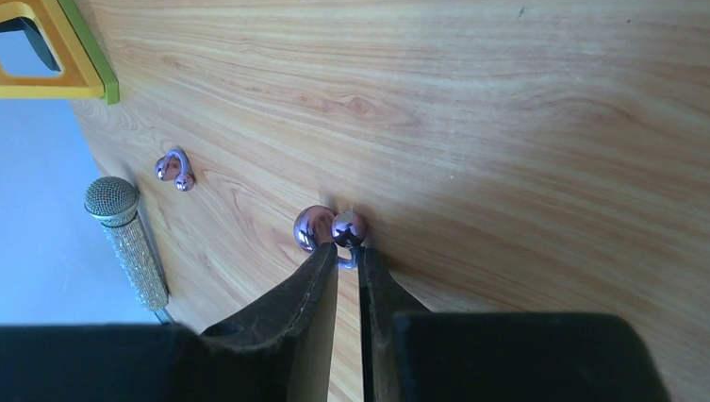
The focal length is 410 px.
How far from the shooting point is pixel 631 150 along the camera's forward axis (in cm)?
7.2

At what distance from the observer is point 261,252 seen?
0.24 meters

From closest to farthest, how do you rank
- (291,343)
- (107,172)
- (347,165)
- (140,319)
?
(291,343) < (347,165) < (107,172) < (140,319)

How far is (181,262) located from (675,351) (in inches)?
16.88

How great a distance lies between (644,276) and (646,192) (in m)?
0.02

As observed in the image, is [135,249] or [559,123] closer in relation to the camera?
[559,123]

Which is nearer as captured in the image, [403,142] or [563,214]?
[563,214]

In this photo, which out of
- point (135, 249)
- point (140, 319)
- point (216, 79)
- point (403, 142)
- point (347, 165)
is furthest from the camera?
point (140, 319)

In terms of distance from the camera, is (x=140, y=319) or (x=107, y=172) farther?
(x=140, y=319)

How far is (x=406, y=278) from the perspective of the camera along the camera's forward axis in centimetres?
14.0

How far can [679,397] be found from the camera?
83 millimetres

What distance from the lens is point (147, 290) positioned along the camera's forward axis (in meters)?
0.54

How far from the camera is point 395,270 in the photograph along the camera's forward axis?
0.470 ft

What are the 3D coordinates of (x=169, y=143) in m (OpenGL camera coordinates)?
(-0.132, 0.041, -0.291)

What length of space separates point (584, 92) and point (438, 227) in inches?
2.17

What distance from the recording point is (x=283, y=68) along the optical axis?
0.15 metres

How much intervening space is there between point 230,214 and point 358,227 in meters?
0.13

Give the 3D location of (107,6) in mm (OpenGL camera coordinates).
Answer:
(-167, 131, -274)

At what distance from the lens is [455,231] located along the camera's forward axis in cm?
11.4

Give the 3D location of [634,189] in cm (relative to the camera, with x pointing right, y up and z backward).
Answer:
(5.3, 0.2, -7.4)

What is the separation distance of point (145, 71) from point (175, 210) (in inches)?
5.17

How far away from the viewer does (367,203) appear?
14.0cm

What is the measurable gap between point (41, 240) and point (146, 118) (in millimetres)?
514
